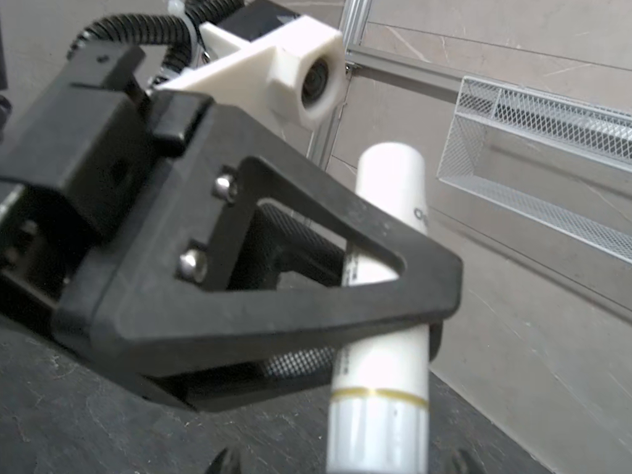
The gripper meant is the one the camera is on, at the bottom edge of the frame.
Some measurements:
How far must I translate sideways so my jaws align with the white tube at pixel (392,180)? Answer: Right 1.6 centimetres.
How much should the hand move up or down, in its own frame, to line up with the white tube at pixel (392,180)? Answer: Up 4.2 centimetres.
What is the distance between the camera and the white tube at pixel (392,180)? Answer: 13.0 centimetres.
